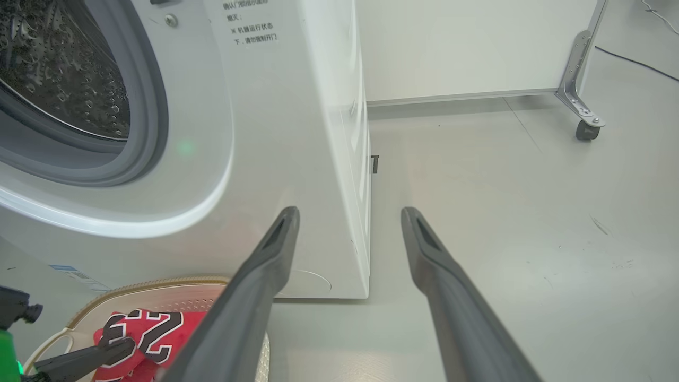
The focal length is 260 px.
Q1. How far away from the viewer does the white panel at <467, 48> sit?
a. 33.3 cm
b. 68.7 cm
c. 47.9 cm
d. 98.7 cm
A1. b. 68.7 cm

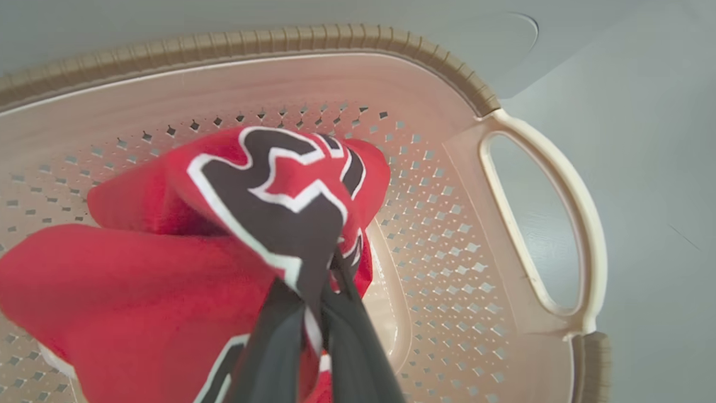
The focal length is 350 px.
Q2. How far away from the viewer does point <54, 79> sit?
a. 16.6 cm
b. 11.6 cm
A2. b. 11.6 cm

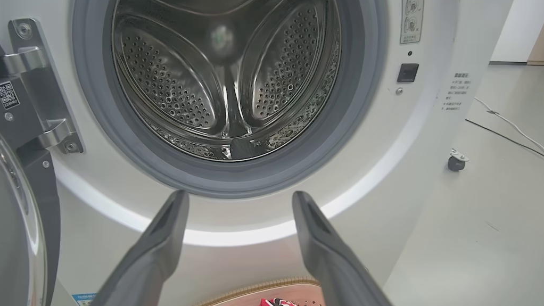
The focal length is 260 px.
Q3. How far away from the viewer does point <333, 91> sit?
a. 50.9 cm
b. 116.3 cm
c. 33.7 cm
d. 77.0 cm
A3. c. 33.7 cm

